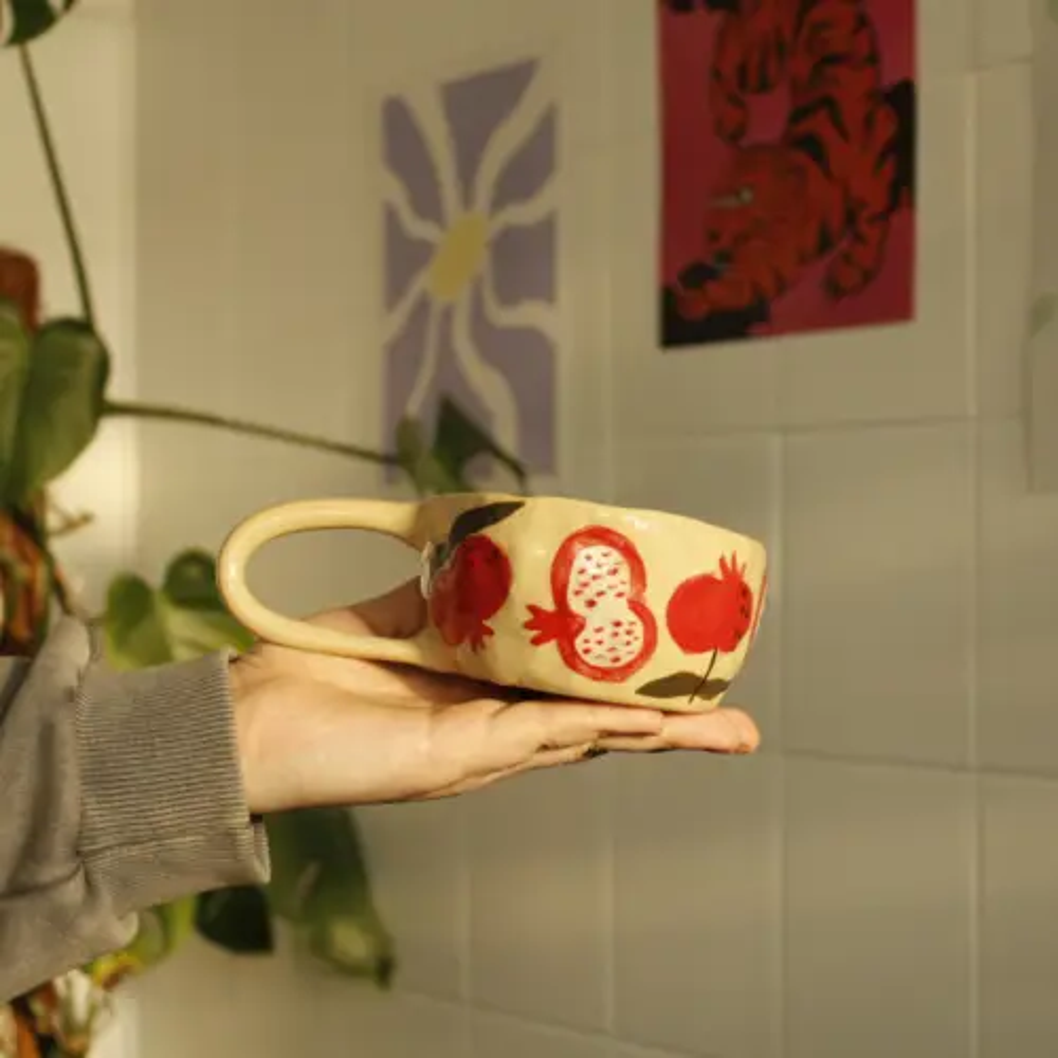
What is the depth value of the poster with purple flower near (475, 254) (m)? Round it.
1.8 meters.

